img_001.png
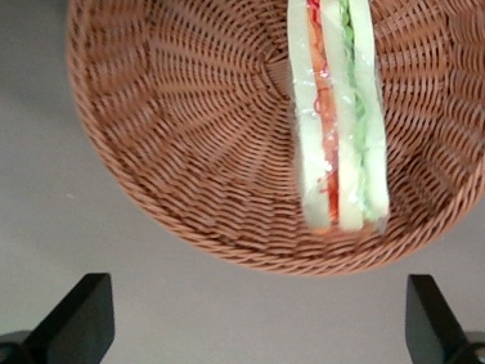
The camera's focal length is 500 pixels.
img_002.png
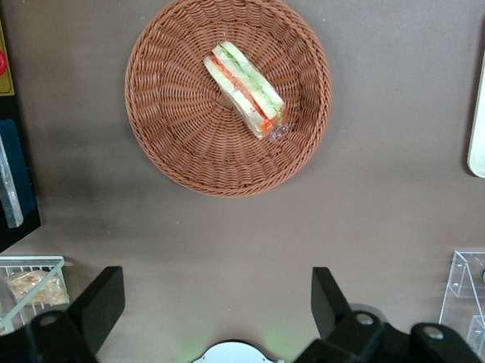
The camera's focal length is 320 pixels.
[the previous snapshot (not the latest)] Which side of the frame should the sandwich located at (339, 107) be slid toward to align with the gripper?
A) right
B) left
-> B)
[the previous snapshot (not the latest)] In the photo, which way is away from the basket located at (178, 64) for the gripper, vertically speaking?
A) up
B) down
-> B)
